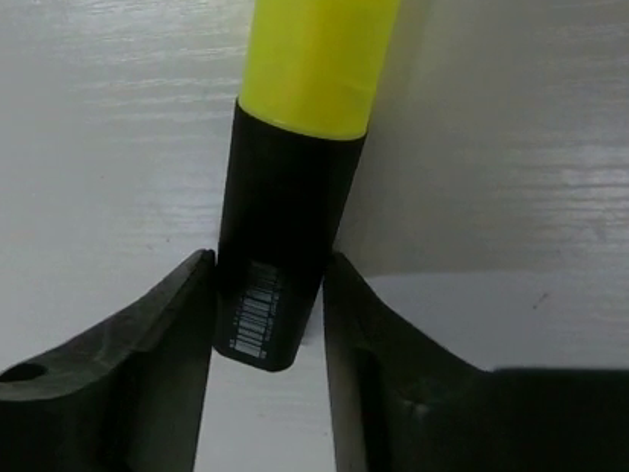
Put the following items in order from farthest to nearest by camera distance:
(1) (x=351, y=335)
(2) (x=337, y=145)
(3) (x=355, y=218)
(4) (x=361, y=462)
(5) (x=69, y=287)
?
(5) (x=69, y=287) > (3) (x=355, y=218) > (2) (x=337, y=145) > (1) (x=351, y=335) > (4) (x=361, y=462)

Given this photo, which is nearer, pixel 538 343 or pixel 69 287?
pixel 538 343

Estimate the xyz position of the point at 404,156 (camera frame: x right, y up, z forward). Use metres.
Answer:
(0.020, 0.018, 0.132)

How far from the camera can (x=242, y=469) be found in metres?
0.21

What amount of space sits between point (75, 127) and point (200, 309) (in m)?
0.06

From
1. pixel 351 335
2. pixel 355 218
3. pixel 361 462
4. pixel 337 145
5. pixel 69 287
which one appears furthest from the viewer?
pixel 69 287

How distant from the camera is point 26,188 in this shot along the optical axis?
0.16 metres

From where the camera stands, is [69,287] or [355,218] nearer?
[355,218]

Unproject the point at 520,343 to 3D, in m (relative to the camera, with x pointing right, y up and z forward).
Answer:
(0.051, -0.027, 0.154)

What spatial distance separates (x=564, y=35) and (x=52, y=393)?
10.5 centimetres

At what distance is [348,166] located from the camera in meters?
0.12

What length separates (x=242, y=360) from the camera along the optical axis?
0.513ft

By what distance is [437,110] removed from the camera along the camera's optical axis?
124mm

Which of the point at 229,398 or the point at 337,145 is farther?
the point at 229,398

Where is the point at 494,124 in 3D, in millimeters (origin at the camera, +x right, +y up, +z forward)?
(37, 23, 124)

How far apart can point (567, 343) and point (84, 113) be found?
131 millimetres

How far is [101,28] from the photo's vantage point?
0.13 metres

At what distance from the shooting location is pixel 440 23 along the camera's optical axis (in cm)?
11.5

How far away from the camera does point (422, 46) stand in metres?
0.12

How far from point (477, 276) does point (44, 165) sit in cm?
11.3

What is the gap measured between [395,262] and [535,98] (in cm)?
5.1

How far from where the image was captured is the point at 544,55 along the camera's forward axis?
0.375ft

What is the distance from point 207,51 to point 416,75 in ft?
0.15
